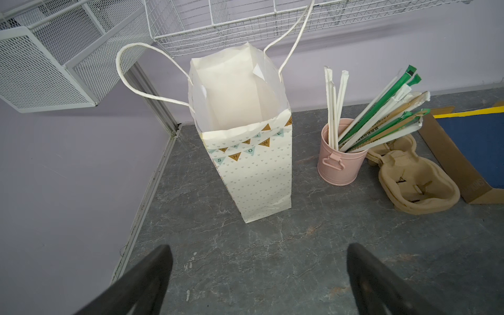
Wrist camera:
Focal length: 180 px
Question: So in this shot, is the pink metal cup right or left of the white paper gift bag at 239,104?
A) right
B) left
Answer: A) right

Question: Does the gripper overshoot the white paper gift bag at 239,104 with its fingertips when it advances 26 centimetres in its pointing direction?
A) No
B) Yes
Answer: A) No

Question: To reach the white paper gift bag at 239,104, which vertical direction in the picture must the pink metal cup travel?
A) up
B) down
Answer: A) up

